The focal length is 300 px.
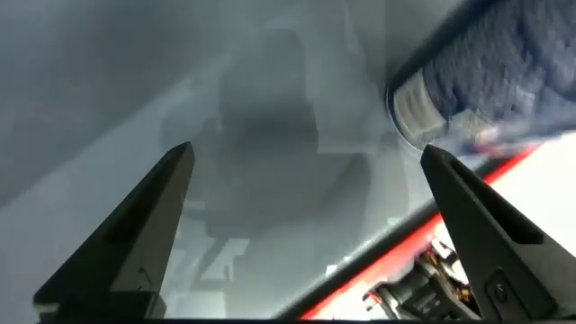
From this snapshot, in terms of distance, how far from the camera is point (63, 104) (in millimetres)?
172

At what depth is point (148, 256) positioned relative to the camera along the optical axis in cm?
8.6

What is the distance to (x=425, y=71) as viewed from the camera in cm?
12.9

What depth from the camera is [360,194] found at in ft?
0.531

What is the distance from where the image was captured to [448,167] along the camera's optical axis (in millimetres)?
107

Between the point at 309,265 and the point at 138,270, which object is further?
the point at 309,265

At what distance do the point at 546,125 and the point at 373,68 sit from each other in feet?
0.296

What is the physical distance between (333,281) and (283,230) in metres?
0.038

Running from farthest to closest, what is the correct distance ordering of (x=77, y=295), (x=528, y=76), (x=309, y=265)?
(x=309, y=265) > (x=528, y=76) > (x=77, y=295)

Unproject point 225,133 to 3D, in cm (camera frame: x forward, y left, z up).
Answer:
(16.7, 3.6, 1.9)

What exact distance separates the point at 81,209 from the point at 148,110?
6.8 cm

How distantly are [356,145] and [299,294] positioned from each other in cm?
8.7

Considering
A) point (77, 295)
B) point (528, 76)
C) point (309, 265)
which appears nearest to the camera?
point (77, 295)

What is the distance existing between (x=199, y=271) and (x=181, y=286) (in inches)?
0.50

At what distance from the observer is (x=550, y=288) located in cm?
6.7

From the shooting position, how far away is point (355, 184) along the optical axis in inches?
6.39

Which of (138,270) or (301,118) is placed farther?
(301,118)

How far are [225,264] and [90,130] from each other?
0.110m

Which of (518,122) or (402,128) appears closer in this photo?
(518,122)

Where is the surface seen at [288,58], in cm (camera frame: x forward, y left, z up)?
(17.0, 0.0, 6.3)

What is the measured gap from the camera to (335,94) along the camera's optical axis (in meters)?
0.167

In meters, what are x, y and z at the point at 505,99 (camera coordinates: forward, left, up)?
(0.099, -0.074, 0.023)

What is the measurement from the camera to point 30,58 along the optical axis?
0.573 ft
